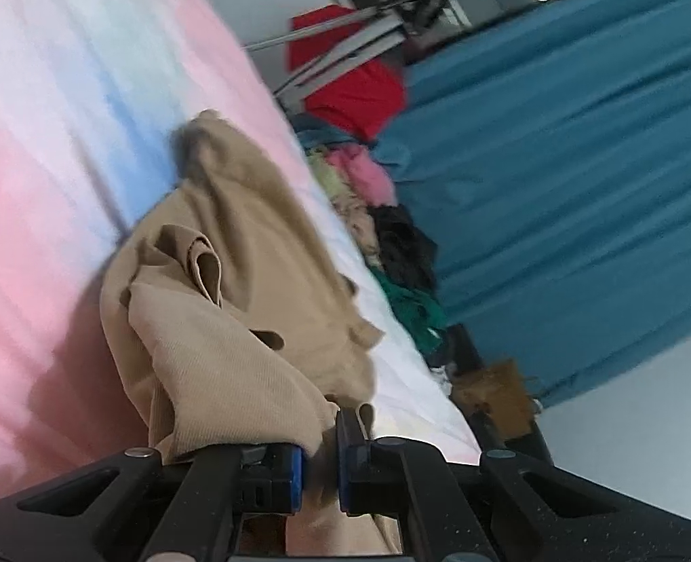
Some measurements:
(1) Which is further off, pixel (55, 45) or pixel (10, 269)?
Solution: pixel (55, 45)
(2) i need the depth for pixel (126, 27)
Answer in inches.
Solution: 14.8
(3) how far between pixel (112, 136) and pixel (55, 45)
Answer in inches.
Solution: 3.1
(4) From the camera's point of view, which is nearer: pixel (536, 122) or pixel (206, 26)?
Solution: pixel (206, 26)
(5) Depth of pixel (112, 136) from the viewer (inches)?
Solution: 11.8
(6) If I'm looking through this camera, how far away is pixel (621, 304) (inches)?
Solution: 76.9
(7) Pixel (126, 27) from pixel (206, 26), distance (inches)?
Solution: 8.4
(8) Tell me how far it is between pixel (621, 304) and pixel (536, 122). Answer in inches.
Solution: 35.8
